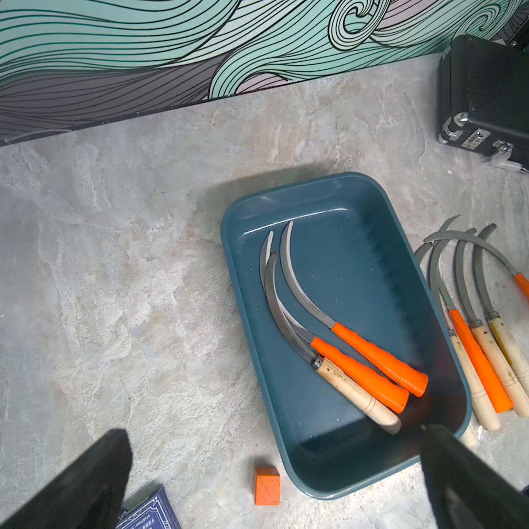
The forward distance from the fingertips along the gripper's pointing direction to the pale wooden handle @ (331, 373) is 9.1in.
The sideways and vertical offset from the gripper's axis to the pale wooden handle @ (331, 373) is 2.9in to the right and 8.2in down.
